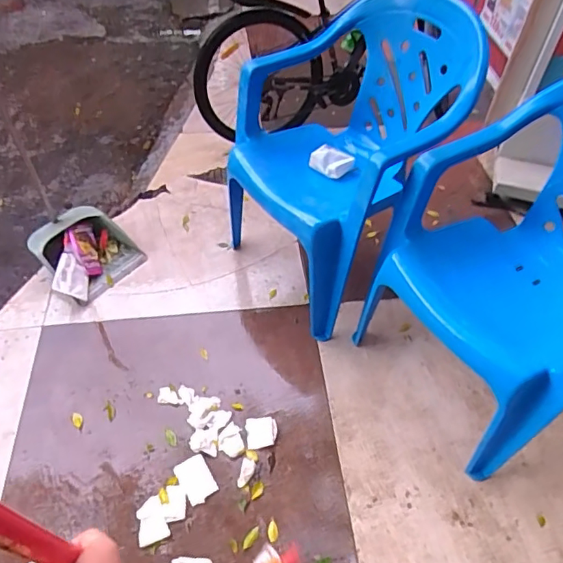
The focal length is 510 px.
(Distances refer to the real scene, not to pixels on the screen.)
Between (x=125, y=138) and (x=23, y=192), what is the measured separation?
54.9cm

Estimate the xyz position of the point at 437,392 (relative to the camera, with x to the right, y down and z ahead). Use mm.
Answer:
(399, 284, 1310)

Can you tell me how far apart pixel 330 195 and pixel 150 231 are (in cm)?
63.5

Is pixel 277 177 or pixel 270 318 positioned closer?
pixel 277 177

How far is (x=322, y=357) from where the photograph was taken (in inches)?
53.60

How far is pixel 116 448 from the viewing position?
1.21 meters

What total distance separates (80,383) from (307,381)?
0.58 metres

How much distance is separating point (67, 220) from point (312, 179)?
756mm

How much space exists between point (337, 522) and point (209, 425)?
14.24 inches

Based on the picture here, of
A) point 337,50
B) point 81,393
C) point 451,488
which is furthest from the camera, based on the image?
point 337,50

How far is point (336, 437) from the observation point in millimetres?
1220

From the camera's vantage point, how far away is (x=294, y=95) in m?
2.29

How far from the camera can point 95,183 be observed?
2276 mm

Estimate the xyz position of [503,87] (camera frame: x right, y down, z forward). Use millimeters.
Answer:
(702, -613, 1614)

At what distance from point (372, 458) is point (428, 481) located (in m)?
0.13

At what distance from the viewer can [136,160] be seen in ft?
7.80

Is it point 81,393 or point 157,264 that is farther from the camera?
point 157,264

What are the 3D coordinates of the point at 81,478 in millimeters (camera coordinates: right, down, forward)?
(-454, 448, 1159)

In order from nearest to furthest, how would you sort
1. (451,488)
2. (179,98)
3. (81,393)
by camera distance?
(451,488) → (81,393) → (179,98)

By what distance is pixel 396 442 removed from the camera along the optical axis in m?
1.22

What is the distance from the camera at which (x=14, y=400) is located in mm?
1269

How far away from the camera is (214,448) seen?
3.925 ft

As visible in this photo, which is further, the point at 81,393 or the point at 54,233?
the point at 54,233
